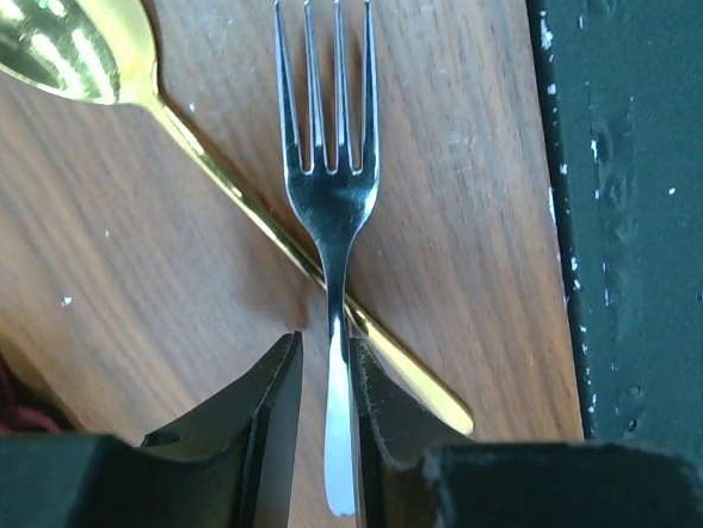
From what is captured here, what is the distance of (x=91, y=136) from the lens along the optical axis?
0.417 ft

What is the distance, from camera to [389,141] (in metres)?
0.128

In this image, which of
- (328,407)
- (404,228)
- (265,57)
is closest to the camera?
(265,57)

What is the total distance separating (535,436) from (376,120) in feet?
0.447

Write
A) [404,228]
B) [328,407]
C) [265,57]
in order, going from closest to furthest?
[265,57], [404,228], [328,407]

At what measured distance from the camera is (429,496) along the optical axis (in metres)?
0.032

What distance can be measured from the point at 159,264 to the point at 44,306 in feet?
0.144

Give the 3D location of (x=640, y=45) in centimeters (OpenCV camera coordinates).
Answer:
(7.2, -5.4, 11.6)

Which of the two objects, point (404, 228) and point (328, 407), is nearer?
point (404, 228)

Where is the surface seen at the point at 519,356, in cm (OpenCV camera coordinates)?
(5.9, 3.2, 16.2)

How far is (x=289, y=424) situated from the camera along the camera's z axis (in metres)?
0.088

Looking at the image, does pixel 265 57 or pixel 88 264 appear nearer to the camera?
pixel 265 57

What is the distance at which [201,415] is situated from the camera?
0.273 ft

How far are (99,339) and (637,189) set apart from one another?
17.7 cm

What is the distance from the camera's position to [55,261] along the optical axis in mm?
144

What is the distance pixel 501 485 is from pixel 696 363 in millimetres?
170

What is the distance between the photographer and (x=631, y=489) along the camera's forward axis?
1.23 inches

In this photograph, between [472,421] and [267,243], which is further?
[472,421]

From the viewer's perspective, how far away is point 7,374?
6.39 inches

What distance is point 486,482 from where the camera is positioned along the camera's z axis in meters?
0.031

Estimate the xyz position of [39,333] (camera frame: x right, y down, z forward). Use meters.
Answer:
(-0.106, 0.024, 0.157)

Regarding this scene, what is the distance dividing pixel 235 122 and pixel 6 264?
0.290ft

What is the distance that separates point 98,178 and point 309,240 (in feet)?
0.207
